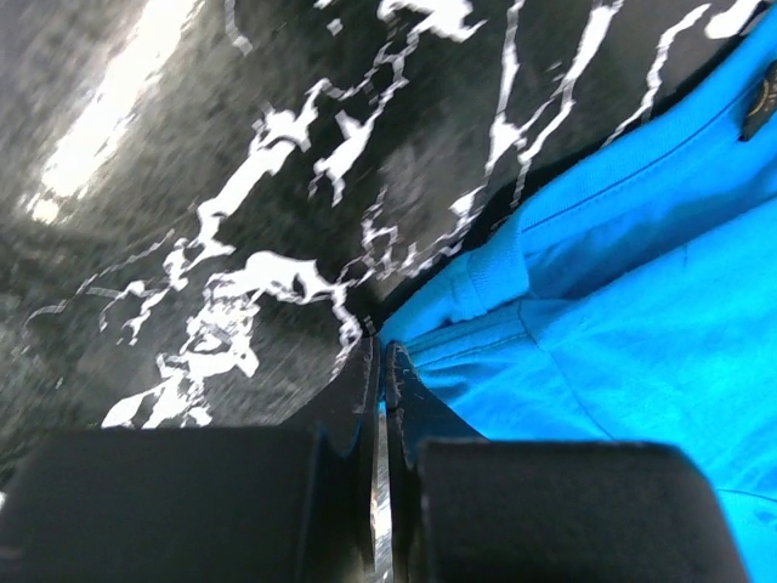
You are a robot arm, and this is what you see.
What is the separation between the fingertips and the blue cloth located at (613, 315)?
[1] 39.1 cm
[2] 8.3 cm
[3] 13.9 cm
[4] 23.3 cm
[2]
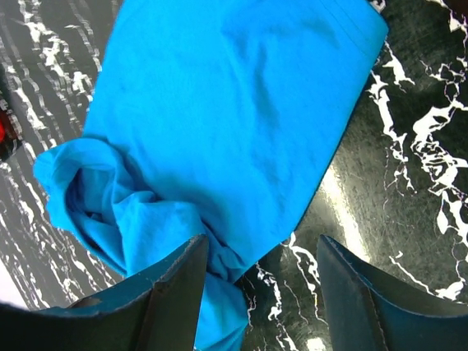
What is the separation between the fingertips and the blue cloth located at (225, 98)?
[1] 25.7 cm
[2] 15.9 cm
[3] 41.4 cm
[4] 66.6 cm
[2]
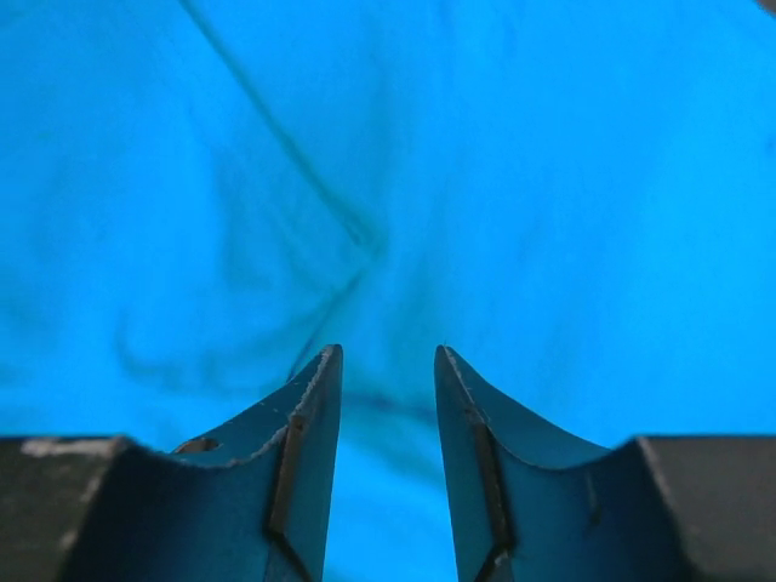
What is the separation between the fingertips and the blue cloth located at (529, 184)?
[1] 5.0 cm
[2] 11.4 cm
[3] 7.6 cm
[2]
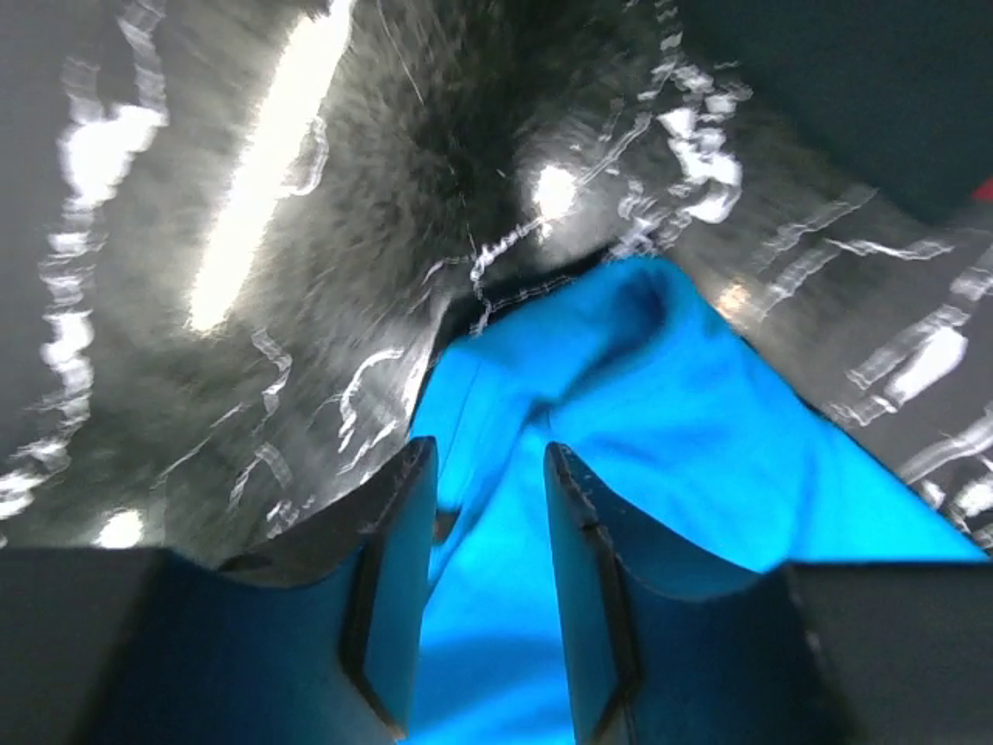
What is the separation between the fingertips and the cloth located at (618, 368)?
[1] 4.5 cm
[2] 2.8 cm
[3] 11.2 cm
[4] 7.1 cm
[1]
